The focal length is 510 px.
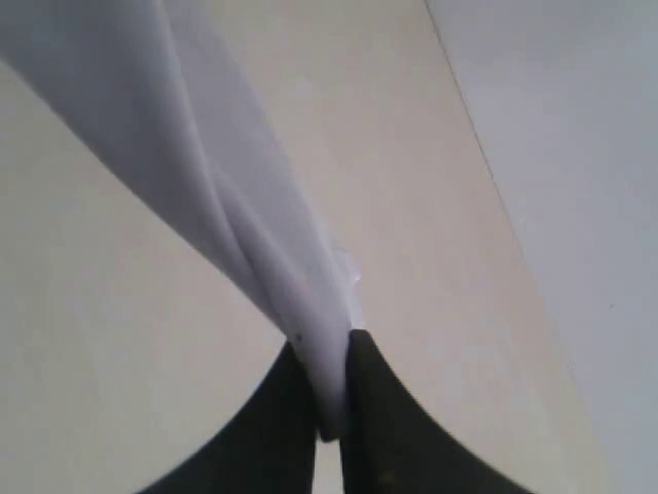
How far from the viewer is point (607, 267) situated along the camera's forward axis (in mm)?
458

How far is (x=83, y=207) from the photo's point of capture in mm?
370

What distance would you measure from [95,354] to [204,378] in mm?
80

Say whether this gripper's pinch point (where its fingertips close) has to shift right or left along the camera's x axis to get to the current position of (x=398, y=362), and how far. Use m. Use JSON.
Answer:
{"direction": "right", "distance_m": 0.064}

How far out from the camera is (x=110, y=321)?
369 mm

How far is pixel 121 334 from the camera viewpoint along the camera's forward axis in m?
0.371

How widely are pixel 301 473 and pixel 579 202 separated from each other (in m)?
0.458

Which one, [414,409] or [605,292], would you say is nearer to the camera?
[414,409]

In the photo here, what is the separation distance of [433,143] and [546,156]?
0.343 ft

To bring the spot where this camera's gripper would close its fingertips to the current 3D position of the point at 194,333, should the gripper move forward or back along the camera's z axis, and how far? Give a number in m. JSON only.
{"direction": "forward", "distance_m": 0.270}

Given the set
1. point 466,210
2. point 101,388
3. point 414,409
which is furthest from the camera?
point 466,210

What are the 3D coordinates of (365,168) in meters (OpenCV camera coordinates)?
(0.035, -0.056, 0.470)

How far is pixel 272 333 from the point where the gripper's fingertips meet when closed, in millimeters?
304

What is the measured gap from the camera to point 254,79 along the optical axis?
435 millimetres

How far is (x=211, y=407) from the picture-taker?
390 millimetres

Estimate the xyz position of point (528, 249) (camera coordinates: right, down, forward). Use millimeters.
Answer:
(209, 22, 530)

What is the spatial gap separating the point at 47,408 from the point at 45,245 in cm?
11.1

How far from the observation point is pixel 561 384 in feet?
1.758

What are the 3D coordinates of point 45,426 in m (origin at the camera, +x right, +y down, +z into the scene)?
(-0.191, 0.134, 0.347)

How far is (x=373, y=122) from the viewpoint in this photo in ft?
1.574

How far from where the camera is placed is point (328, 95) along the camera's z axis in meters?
0.463

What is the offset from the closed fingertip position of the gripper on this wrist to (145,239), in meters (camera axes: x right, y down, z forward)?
(-0.137, -0.024, 0.264)

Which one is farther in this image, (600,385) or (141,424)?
(600,385)

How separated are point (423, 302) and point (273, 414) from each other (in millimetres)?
412

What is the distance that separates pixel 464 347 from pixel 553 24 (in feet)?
0.975

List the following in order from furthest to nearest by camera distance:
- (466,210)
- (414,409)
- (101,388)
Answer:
(466,210) > (101,388) > (414,409)

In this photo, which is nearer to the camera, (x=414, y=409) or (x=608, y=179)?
(x=414, y=409)
